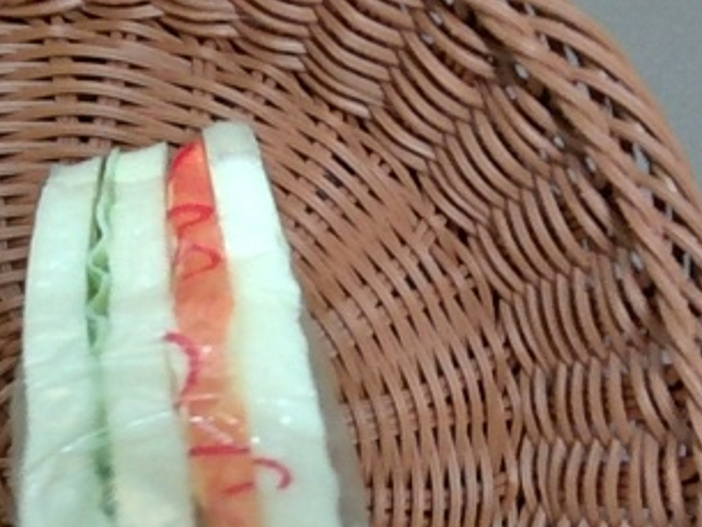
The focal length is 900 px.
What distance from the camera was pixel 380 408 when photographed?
0.22 metres

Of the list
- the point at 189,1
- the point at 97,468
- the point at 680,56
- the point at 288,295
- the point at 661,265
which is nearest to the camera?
the point at 97,468

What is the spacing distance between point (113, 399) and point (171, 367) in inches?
0.42

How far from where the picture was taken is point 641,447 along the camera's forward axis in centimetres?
19.6

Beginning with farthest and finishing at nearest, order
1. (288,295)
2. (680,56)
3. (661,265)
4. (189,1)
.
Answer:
(680,56) > (189,1) > (661,265) > (288,295)

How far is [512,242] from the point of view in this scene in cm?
21.0

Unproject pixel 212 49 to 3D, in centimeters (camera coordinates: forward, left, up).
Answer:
(21.2, 3.2, 5.0)

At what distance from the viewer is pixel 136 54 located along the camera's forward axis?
210 mm

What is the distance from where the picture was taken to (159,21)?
21.0 centimetres

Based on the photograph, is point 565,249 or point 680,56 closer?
point 565,249

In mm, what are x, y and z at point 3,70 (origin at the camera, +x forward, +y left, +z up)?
(206, 80, 44)

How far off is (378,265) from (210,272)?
2.73 inches

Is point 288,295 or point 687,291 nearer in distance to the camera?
point 288,295

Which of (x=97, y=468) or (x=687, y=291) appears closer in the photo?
(x=97, y=468)

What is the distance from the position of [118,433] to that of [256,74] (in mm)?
105

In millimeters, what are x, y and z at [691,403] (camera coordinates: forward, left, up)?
(183, -69, -29)

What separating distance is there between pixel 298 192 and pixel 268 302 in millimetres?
65

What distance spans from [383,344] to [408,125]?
52 millimetres

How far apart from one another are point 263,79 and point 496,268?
0.07 m

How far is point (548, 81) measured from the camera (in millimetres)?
177

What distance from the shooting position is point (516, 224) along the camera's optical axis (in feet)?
0.68

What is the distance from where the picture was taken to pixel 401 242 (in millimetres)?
221

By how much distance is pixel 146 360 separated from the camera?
14.6 centimetres
